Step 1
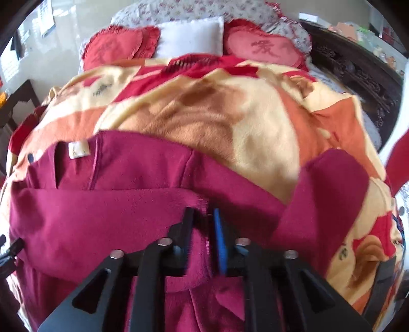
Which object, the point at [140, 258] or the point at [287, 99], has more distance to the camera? The point at [287, 99]
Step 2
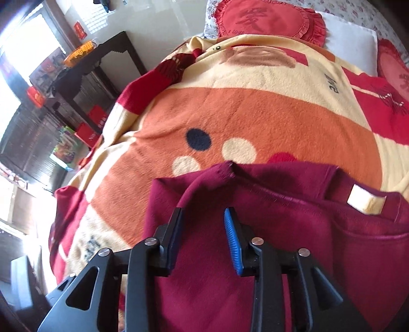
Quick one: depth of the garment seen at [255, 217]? ~11.4 cm
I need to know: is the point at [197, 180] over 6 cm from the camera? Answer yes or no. Yes
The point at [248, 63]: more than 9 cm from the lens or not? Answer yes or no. Yes
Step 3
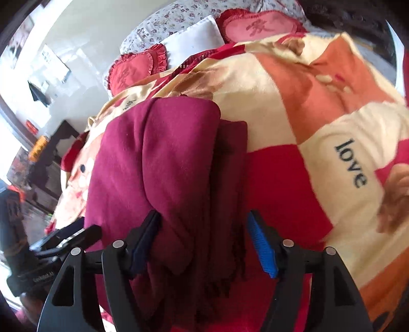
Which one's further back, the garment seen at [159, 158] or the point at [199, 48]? The point at [199, 48]
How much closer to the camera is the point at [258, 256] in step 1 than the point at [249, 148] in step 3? 8.3 cm
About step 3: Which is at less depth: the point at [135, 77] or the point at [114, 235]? The point at [114, 235]
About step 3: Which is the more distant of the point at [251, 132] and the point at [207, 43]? The point at [207, 43]
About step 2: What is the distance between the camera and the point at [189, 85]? ~21.9 cm
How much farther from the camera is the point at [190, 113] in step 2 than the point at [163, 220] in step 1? 7.0 cm
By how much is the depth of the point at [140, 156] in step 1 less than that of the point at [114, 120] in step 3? 5.0 cm
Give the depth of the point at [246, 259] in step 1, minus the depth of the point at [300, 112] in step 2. -7.2 cm
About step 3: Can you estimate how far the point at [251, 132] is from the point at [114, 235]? ~17.4 cm
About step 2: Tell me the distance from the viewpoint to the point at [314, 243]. ~8.7 cm
